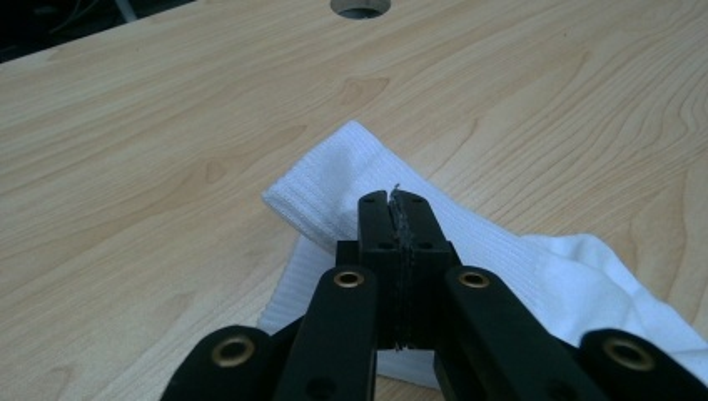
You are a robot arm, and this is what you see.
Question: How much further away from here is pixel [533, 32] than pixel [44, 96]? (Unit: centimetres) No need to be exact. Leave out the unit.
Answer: 4

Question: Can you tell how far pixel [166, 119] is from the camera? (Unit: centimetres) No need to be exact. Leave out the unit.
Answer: 22

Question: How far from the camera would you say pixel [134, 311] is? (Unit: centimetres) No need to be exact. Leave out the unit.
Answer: 15

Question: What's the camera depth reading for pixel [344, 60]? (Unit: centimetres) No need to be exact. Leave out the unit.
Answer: 25

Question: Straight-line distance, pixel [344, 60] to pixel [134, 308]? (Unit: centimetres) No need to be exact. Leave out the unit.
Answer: 19

